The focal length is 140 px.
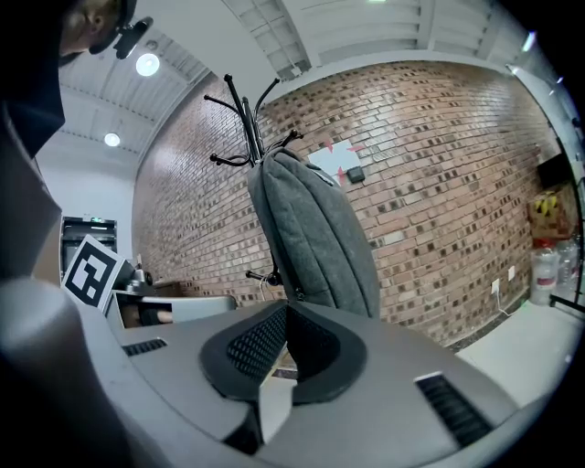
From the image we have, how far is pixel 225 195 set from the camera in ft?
3.709

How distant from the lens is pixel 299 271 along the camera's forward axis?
164 millimetres

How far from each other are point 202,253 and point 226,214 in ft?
1.699

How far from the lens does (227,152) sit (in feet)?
3.792

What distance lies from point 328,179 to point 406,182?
705mm

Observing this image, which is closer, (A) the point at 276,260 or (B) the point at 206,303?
(B) the point at 206,303

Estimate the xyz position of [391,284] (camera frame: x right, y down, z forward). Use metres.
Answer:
(0.578, 0.304, 0.669)

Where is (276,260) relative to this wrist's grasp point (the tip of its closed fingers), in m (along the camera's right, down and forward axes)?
(-0.014, -0.013, 0.082)

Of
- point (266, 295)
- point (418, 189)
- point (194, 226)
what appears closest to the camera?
point (418, 189)

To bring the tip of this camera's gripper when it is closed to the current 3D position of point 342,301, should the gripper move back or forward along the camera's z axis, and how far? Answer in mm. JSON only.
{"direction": "forward", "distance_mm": 48}

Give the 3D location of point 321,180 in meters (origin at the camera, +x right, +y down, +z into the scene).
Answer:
(0.049, -0.086, 0.217)

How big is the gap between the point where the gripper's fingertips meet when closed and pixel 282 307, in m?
0.012

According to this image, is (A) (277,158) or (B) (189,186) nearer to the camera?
(A) (277,158)

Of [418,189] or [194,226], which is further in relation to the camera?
[194,226]

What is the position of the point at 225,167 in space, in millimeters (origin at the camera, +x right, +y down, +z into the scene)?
(-621, -605, 1149)

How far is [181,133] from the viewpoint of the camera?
1.680m

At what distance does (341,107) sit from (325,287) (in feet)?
3.938

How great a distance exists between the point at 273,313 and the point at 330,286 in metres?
0.093

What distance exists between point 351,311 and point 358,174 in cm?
81.3

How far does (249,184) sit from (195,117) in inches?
103.86

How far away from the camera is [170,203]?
1614mm

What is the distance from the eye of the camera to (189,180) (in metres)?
1.398

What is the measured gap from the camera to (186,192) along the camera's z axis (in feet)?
4.625

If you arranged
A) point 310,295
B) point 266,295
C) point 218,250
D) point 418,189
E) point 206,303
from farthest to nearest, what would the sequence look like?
point 218,250
point 266,295
point 418,189
point 310,295
point 206,303

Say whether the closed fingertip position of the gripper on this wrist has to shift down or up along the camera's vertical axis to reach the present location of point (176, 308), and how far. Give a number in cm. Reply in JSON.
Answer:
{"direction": "down", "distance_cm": 2.1}

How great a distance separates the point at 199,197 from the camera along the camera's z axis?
1288mm

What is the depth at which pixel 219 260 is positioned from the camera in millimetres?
1136
